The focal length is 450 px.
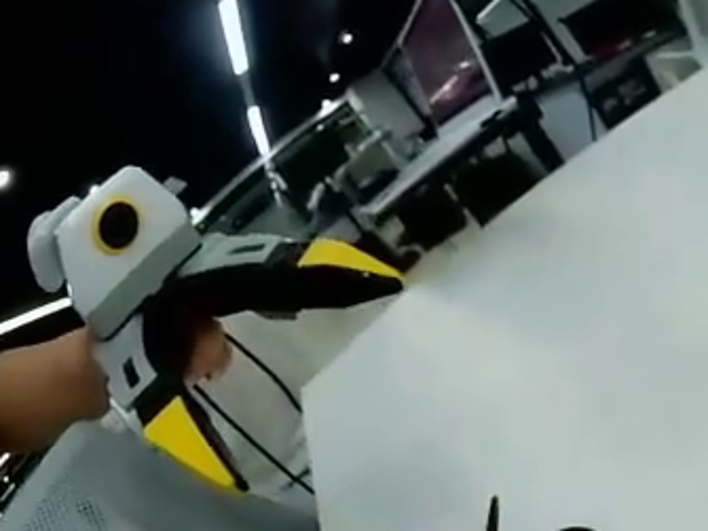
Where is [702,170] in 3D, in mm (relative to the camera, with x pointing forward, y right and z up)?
(291, 285, 96)

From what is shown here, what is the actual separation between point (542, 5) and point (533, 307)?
4032 mm

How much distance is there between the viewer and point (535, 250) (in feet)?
1.250

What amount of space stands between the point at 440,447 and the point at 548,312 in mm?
119

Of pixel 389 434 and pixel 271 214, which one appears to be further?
pixel 271 214

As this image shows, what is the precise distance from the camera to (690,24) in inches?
44.41

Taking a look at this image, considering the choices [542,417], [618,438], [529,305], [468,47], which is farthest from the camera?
[468,47]

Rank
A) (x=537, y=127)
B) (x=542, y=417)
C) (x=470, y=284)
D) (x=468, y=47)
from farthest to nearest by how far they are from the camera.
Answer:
(x=537, y=127)
(x=468, y=47)
(x=470, y=284)
(x=542, y=417)

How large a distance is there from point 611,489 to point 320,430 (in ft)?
0.954

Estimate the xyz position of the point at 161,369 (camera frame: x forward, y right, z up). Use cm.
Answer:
(18.8, -9.0, -4.2)

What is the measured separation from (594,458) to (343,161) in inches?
140.97

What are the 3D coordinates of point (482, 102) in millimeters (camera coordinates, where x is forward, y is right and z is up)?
(619, 176, 248)

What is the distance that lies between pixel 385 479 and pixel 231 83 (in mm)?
4120

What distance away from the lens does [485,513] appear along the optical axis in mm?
173

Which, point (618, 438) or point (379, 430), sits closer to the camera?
point (618, 438)

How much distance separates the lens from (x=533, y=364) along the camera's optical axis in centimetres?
24.2

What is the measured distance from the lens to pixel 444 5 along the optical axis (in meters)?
0.573

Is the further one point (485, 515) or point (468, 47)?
point (468, 47)

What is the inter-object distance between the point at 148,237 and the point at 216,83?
12.862 ft

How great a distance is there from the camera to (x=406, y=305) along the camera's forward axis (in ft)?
1.653

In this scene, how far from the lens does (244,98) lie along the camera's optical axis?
411.0cm

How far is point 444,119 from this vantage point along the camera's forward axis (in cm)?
81.8

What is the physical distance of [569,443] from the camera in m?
0.172
